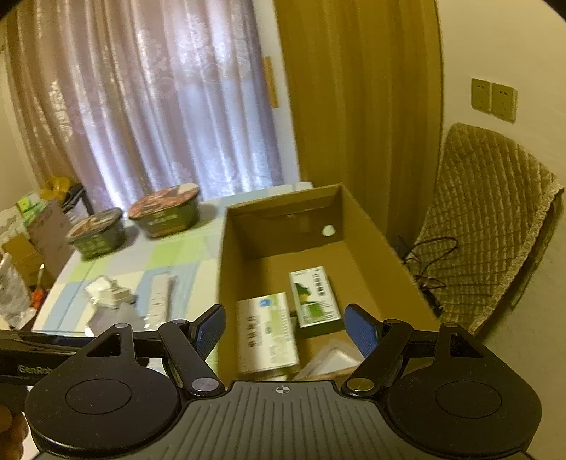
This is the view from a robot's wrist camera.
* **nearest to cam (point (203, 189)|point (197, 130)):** Point (197, 130).
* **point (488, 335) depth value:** 24.1 inches.
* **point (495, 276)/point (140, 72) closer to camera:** Point (495, 276).
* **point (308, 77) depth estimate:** 22.1 inches.
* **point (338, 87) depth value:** 22.8 inches.
